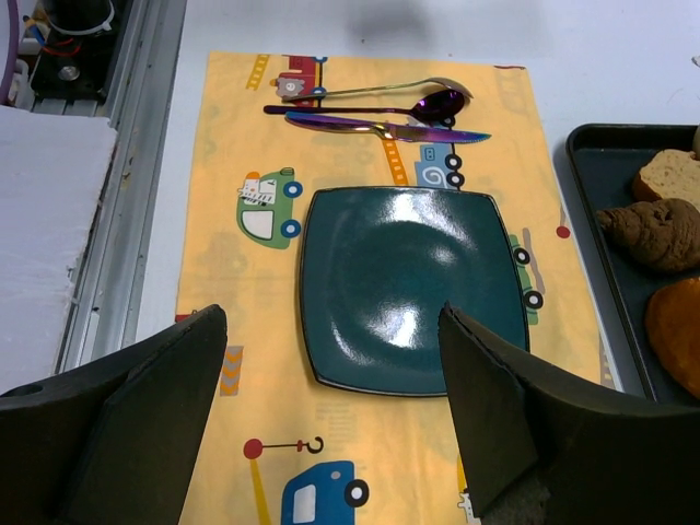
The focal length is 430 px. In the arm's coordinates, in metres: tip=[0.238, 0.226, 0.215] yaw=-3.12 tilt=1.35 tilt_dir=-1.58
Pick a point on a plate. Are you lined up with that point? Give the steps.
Plate: pixel (410, 287)
Going straight down, the gripper lands at: (310, 405)
Offset right in the picture ≈ 0.078 m
Offset up in the picture ≈ 0.093 m
Picture right, in the arm's axes = (cos(yaw), sin(yaw)) = (cos(-3.12), sin(-3.12)) = (-1.000, -0.022)
Picture up, in the arm's axes = (-sin(yaw), cos(yaw)) = (0.022, -1.000)
Move = offset right × picture right + offset up × picture up = 0.078 × (-1.000, -0.022) + 0.093 × (0.022, -1.000) = (-0.076, -0.095) m
Goal = tip + move = (0.238, 0.226) + (-0.076, -0.095) = (0.162, 0.131) m
Distance to move = √((-0.076)² + (-0.095)²) = 0.122 m
Lined up (within 0.02 m)? 0.122 ≥ 0.02, so no
